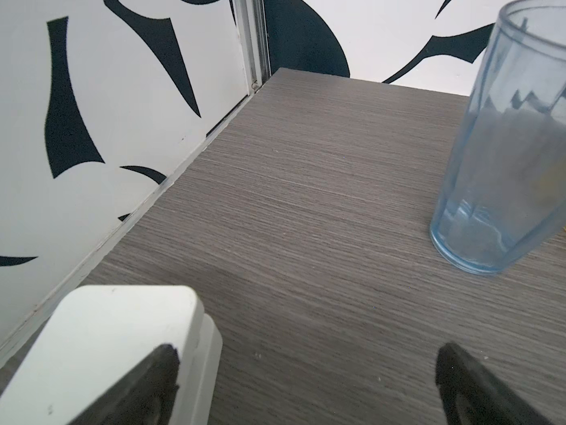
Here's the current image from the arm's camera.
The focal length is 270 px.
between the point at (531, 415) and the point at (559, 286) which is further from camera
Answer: point at (559, 286)
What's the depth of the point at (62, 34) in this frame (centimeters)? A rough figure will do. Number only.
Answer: 23
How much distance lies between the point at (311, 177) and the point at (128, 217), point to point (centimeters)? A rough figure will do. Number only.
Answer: 21
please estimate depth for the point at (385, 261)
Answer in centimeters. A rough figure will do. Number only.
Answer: 20
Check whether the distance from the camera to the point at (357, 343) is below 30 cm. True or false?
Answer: true
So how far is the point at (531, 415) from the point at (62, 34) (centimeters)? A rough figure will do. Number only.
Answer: 33
